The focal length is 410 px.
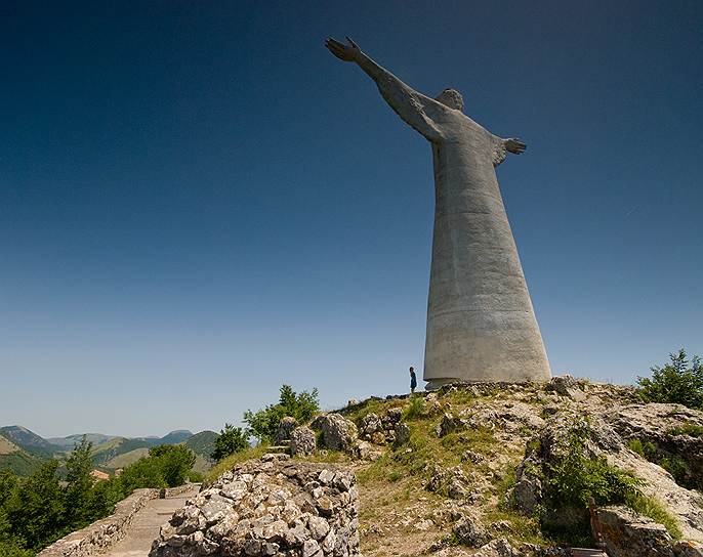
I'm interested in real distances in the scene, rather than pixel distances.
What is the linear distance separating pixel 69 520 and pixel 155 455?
3292 centimetres

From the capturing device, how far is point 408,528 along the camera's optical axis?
7988mm

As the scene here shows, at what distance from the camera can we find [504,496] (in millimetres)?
8047

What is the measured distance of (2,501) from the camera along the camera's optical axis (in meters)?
20.9

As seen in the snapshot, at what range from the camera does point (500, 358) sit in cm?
1512

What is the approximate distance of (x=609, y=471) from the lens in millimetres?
6777

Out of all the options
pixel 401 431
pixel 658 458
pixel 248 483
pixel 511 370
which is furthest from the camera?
pixel 511 370

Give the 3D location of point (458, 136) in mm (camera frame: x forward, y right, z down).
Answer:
(19391, 5050, -6693)

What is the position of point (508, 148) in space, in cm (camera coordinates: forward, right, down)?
(2219, 849, -699)

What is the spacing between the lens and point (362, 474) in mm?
10789

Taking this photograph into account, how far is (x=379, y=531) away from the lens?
8.02 meters

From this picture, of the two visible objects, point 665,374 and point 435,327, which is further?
point 435,327

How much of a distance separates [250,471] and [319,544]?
56.7 inches

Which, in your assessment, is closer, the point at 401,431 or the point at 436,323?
the point at 401,431

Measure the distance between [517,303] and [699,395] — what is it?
6181 millimetres

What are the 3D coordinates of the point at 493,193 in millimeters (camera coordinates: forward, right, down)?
(18719, 6461, -3895)

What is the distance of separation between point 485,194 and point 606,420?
36.4 feet

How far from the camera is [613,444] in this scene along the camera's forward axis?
7.96 metres

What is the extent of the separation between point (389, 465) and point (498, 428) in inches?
122

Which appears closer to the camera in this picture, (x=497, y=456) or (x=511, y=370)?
(x=497, y=456)

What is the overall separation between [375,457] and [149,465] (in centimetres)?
4333

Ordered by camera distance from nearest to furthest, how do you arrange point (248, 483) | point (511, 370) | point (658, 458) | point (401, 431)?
point (248, 483) → point (658, 458) → point (401, 431) → point (511, 370)

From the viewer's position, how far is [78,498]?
21.5m
